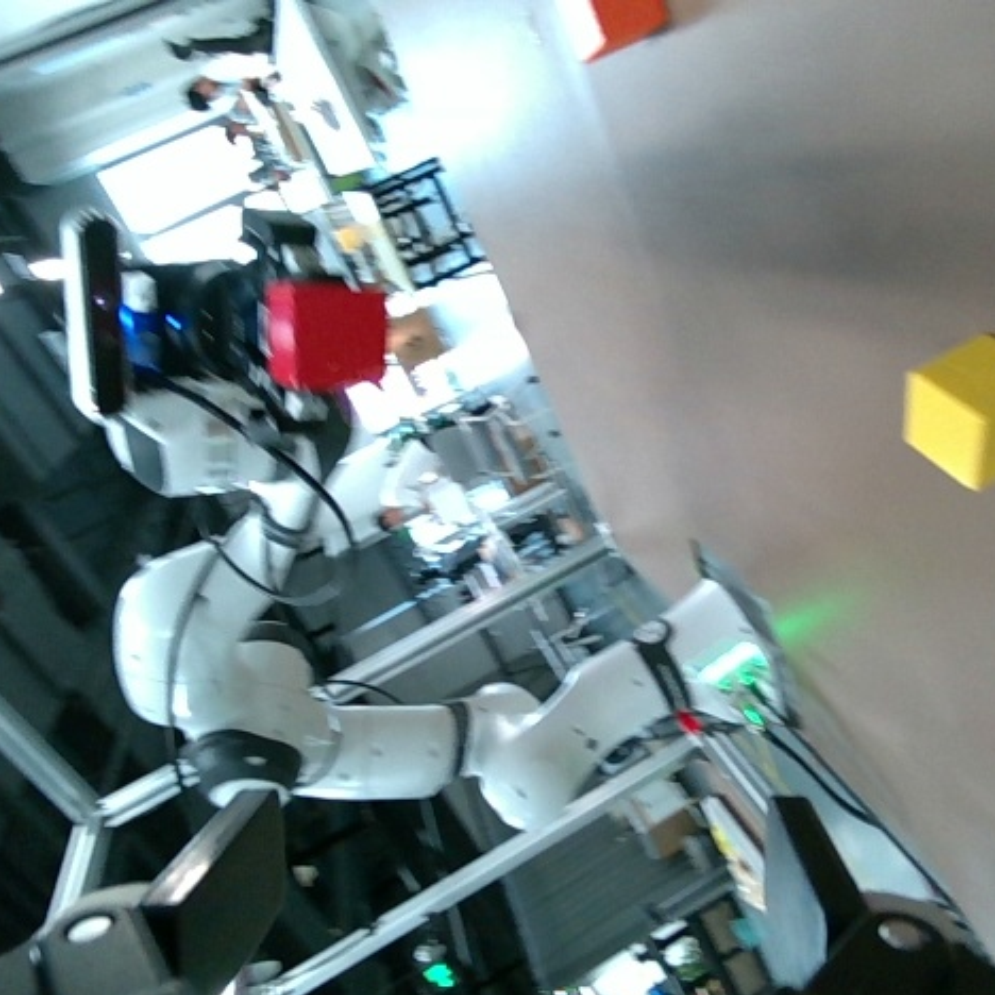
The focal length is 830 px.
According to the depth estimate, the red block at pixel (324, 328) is 0.446 m from the camera.
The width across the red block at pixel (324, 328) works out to 0.064 m.
